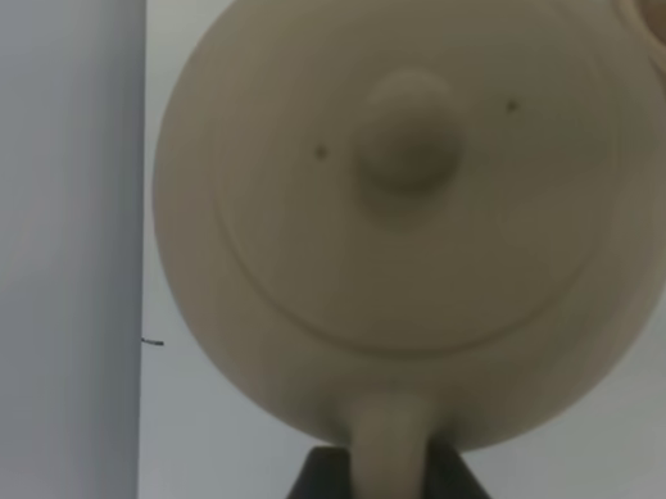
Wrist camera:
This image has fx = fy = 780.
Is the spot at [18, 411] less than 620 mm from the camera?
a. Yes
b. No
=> a.
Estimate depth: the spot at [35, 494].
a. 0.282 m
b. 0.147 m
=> a.
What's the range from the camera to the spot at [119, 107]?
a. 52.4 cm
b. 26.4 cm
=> b.
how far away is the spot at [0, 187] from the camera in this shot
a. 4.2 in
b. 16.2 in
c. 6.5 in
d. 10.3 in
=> d.
